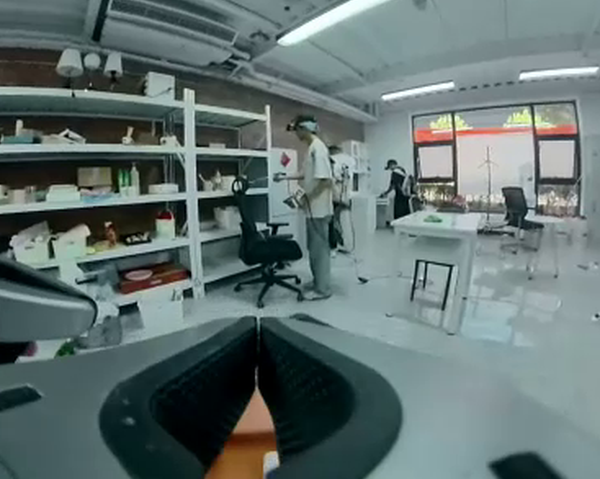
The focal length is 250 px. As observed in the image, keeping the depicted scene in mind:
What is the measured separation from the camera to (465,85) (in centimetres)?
381.2

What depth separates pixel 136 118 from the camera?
2.037m

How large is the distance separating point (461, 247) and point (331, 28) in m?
2.685

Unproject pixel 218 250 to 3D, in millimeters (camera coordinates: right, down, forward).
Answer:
(-1035, 164, 3049)

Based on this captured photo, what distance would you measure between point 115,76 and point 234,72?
1.593 meters

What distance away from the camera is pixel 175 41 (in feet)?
5.760

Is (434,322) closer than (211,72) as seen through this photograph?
Yes

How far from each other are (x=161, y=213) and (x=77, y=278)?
96.6 cm

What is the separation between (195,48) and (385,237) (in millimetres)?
4306

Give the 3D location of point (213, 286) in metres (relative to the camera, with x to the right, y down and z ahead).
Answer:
(-0.921, 0.534, 2.571)

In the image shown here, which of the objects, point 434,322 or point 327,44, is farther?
point 327,44

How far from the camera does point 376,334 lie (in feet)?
6.139

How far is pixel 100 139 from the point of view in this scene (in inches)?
71.68

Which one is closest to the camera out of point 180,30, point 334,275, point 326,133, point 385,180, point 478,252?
point 180,30

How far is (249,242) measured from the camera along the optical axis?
89.00 inches

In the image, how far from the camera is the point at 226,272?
257.3 centimetres

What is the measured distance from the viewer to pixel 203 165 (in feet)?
8.904
